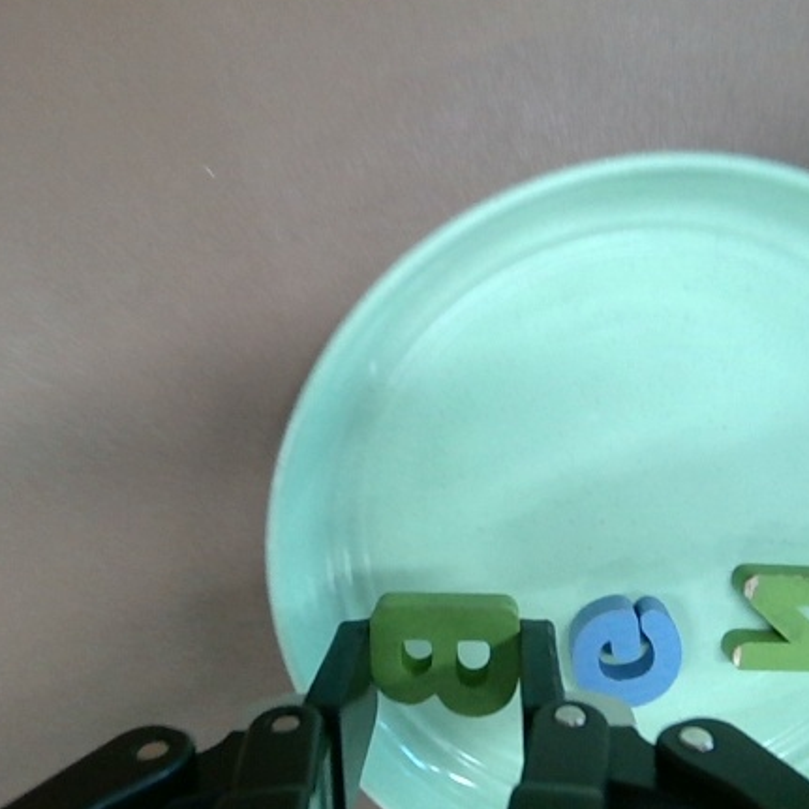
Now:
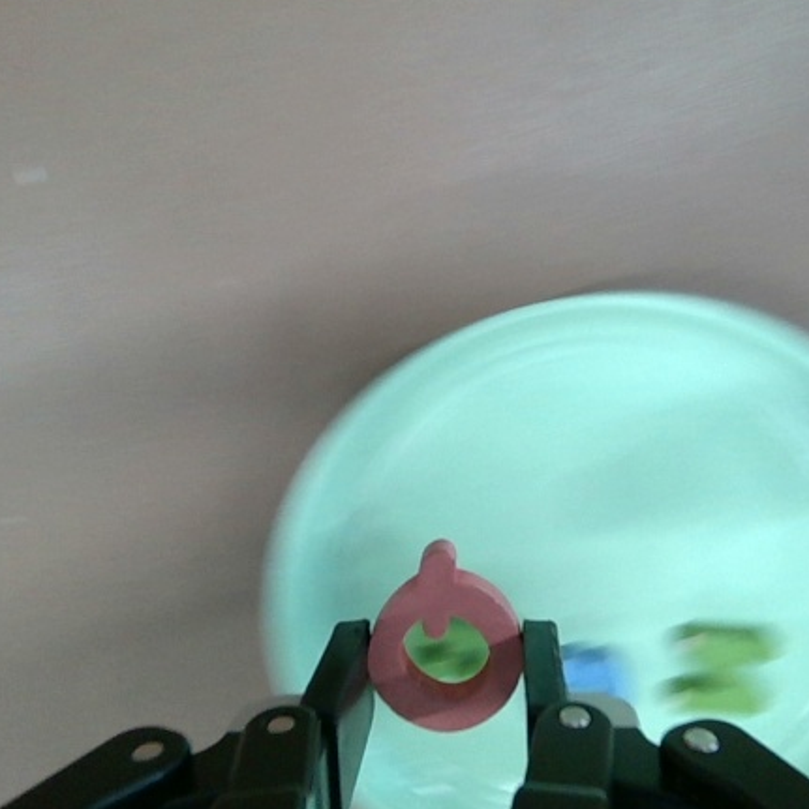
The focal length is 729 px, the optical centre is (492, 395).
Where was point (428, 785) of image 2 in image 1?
[443, 775]
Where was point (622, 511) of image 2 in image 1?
[661, 436]
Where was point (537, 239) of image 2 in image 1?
[560, 119]
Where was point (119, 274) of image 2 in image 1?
[73, 166]
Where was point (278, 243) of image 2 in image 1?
[263, 126]
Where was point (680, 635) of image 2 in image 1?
[730, 582]
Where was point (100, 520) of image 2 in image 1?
[46, 466]
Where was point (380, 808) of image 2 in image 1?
[386, 802]
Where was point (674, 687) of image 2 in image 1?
[725, 646]
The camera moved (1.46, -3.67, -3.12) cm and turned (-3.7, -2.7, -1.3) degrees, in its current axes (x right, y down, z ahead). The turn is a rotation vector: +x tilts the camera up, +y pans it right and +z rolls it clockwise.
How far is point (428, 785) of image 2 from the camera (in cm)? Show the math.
In image 1: (443, 775)
Lens distortion: small
Corrected for the turn = (443, 775) rotated by (3.7, 2.7, 1.3) degrees = (471, 715)
Shift in y = 715 - 785 = -70 px
Pixels from centre = 715 - 395 = 320 px
Depth = (focal length * move down - pixels from centre * move ahead) / shift = (729 * (-3.67) - 320 * (-3.12)) / (-70) = (-2675.43 - (-998.4)) / (-70) = -1677.03 / (-70) = 24.0 cm
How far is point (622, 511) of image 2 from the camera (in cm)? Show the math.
In image 1: (661, 436)
Lens distortion: small
Corrected for the turn = (661, 436) rotated by (3.7, 2.7, 1.3) degrees = (697, 393)
Shift in y = 393 - 511 = -118 px
Pixels from centre = 393 - 395 = -2 px
Depth = (focal length * move down - pixels from centre * move ahead) / shift = (729 * (-3.67) - (-2) * (-3.12)) / (-118) = (-2675.43 - 6.24) / (-118) = -2681.67 / (-118) = 22.7 cm
